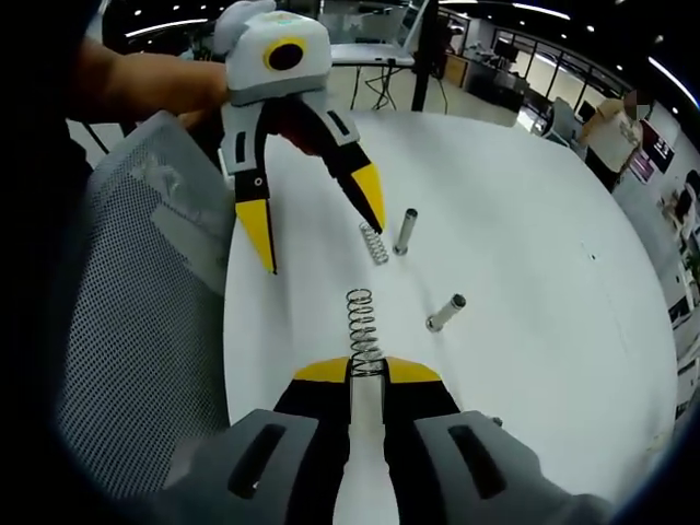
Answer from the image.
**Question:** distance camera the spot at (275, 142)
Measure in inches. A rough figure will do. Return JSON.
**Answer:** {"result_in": 15}

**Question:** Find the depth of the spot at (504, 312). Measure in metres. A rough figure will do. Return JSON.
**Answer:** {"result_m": 0.21}

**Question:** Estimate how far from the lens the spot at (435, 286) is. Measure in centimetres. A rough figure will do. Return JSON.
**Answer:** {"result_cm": 23}

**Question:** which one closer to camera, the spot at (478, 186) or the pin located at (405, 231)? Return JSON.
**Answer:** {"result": "pin located at (405, 231)"}

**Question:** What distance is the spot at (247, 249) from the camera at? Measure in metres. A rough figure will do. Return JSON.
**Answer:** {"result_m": 0.24}

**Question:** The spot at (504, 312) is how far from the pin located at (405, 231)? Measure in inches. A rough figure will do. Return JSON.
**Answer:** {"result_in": 6}

